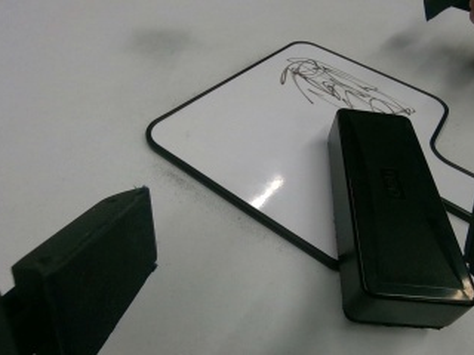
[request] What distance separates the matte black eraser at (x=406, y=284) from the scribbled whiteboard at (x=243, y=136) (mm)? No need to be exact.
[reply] ~137mm.
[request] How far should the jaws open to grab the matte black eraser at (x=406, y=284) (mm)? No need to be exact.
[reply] ~52mm.
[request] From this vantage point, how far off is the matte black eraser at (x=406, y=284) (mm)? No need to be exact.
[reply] ~127mm.
